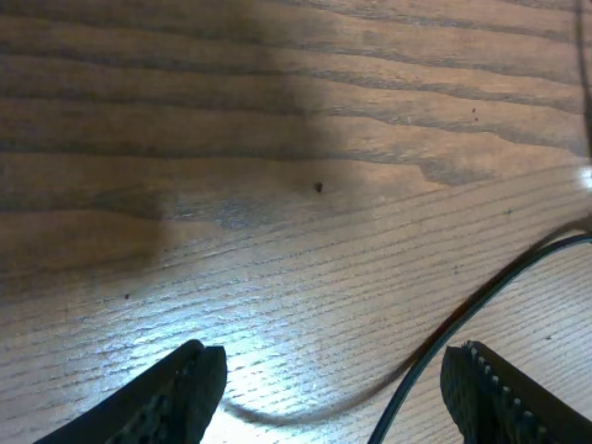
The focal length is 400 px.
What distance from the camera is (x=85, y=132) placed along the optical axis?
0.113 metres

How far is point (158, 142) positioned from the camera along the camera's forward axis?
0.119 m

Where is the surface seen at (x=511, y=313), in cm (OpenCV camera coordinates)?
(10.4, 4.5, 18.4)

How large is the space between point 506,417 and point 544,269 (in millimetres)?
151

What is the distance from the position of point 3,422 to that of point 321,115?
127 millimetres

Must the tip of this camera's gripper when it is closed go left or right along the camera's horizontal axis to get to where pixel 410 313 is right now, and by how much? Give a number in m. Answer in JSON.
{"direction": "right", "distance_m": 0.039}

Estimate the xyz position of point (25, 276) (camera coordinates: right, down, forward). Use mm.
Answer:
(-71, 14, 112)

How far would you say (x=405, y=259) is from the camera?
0.515 ft

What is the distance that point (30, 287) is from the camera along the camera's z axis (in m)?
0.113

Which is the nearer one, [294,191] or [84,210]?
[84,210]

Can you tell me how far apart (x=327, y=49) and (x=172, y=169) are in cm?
6.4

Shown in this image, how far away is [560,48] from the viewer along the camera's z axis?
17.4 cm

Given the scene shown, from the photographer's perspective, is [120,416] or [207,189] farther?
[207,189]

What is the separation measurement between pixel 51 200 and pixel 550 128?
200 mm

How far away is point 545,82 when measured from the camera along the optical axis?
17.3 centimetres

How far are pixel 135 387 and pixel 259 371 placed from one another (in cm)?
7.5

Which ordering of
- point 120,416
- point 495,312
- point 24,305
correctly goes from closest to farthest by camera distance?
1. point 120,416
2. point 24,305
3. point 495,312

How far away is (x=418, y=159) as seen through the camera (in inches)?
6.02

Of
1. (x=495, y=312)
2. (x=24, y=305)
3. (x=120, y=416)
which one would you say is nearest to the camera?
(x=120, y=416)

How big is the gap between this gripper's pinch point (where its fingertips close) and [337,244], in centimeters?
5.6

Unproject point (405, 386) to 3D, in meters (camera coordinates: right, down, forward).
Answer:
(0.046, 0.069, 0.164)

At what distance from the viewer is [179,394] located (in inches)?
3.12

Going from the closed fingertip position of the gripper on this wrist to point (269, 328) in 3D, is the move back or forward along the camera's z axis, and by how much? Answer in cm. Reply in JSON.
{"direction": "forward", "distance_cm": 4.5}

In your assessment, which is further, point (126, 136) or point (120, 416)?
point (126, 136)

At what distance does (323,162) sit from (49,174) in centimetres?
7.9

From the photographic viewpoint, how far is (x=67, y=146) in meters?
0.112

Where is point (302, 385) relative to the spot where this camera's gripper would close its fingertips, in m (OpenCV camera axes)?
(-0.006, 0.026, 0.052)
